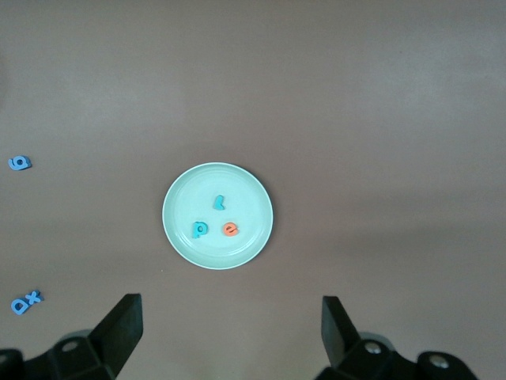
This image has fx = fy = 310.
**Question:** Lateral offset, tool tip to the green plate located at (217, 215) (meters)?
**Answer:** 0.055 meters left

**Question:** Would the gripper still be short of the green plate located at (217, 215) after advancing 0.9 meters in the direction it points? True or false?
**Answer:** false

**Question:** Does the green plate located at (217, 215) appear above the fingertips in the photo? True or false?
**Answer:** true

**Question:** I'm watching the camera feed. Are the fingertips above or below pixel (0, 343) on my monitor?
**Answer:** above

